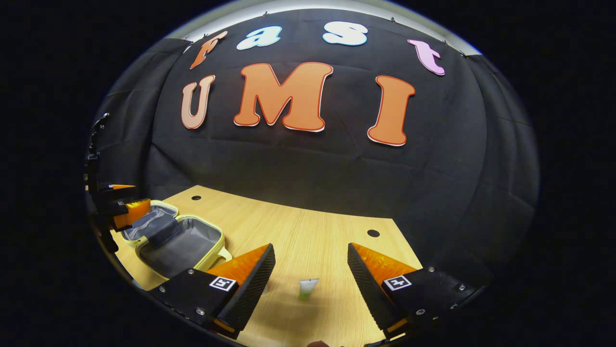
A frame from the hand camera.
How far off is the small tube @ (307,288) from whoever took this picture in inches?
9.4
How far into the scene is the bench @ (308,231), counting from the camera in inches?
21.5
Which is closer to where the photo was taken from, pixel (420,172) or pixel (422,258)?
pixel (420,172)
